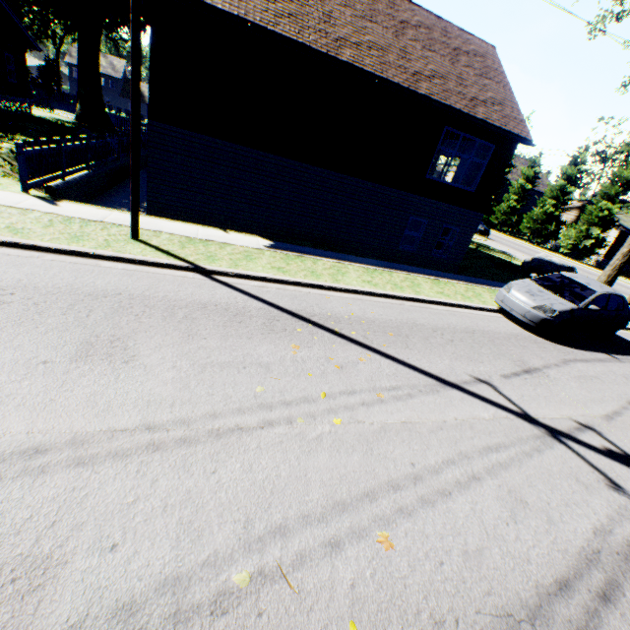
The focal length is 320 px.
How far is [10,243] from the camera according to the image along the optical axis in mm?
5785

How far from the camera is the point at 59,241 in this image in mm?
6258

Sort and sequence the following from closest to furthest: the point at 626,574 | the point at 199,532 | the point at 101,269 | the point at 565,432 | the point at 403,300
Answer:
the point at 199,532 → the point at 626,574 → the point at 565,432 → the point at 101,269 → the point at 403,300

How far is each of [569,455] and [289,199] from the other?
11860 mm

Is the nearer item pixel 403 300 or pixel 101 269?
pixel 101 269

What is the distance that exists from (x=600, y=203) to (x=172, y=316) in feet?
147

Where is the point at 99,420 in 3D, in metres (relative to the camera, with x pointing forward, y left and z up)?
(3.18, 2.17, -1.07)

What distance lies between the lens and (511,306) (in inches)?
374

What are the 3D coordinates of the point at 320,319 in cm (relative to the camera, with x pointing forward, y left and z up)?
(647, -11, -9)

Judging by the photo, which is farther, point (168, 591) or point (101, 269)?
point (101, 269)

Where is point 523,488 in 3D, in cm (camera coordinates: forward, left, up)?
(382, -252, -211)

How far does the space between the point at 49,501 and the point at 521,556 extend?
4203 millimetres

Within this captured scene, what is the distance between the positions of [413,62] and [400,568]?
1645cm

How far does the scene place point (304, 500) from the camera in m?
2.99

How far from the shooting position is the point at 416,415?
14.9ft

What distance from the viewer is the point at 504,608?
8.56 feet

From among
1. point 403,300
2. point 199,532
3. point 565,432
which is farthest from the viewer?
point 403,300

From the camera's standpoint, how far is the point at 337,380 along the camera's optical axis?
15.7 ft

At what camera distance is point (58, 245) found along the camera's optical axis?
20.0ft

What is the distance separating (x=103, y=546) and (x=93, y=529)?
6.7 inches

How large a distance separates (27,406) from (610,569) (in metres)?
6.06

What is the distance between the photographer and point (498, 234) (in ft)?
135

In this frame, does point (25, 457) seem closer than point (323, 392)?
Yes
